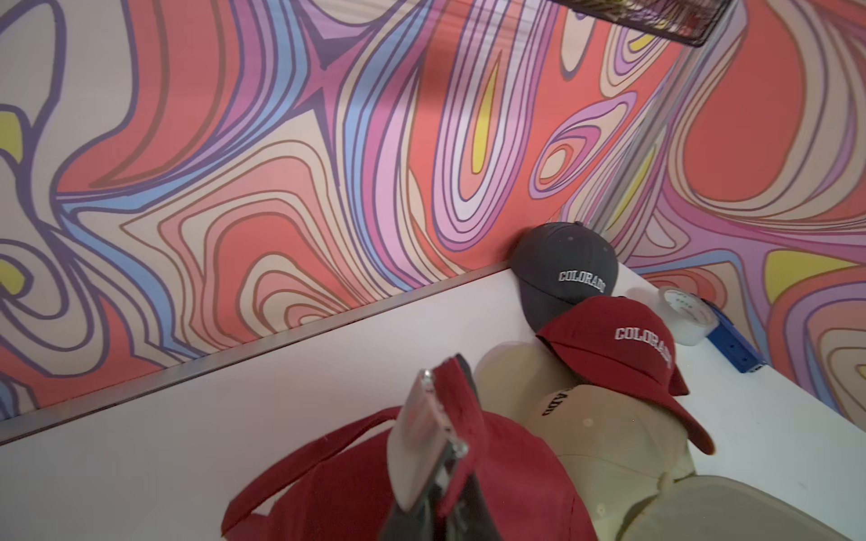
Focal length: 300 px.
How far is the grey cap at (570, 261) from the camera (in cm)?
50.2
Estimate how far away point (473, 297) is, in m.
0.522
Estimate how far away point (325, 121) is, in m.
0.310
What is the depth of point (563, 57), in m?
0.442
